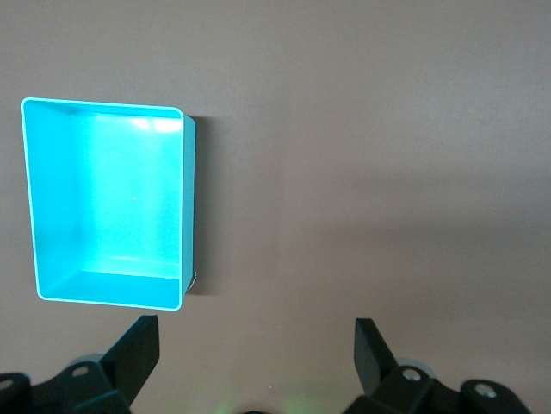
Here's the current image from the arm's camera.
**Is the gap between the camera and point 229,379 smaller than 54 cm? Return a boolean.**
false

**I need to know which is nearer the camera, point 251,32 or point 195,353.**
point 251,32

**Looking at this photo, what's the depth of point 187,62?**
56.1 cm

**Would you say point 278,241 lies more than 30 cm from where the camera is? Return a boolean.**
true

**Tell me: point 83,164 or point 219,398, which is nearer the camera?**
point 83,164

